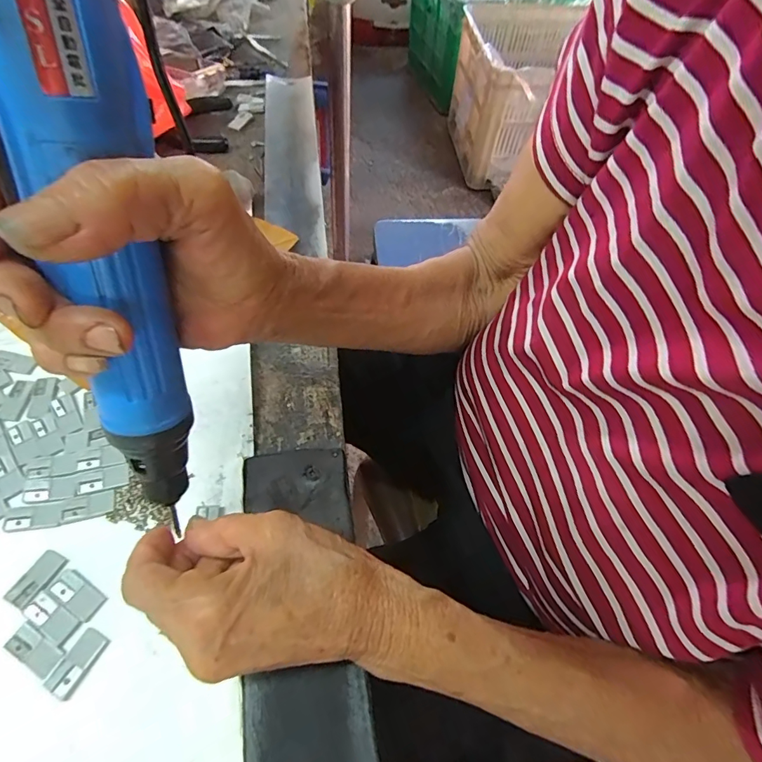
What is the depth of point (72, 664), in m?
0.211
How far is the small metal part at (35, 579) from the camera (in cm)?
23.3
